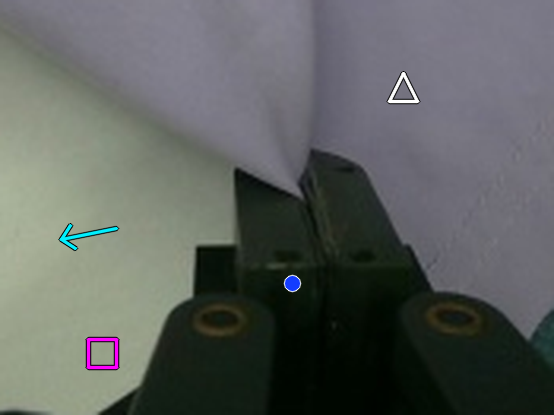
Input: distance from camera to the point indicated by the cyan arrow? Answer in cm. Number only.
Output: 11.2
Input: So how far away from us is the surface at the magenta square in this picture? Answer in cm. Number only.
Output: 11.2
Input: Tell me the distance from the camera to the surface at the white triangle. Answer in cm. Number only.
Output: 11.4
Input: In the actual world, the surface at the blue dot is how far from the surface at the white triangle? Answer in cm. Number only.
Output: 4.9
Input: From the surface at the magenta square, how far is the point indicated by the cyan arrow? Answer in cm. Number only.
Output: 2.0
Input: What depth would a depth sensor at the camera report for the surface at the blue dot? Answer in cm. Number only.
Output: 8.0
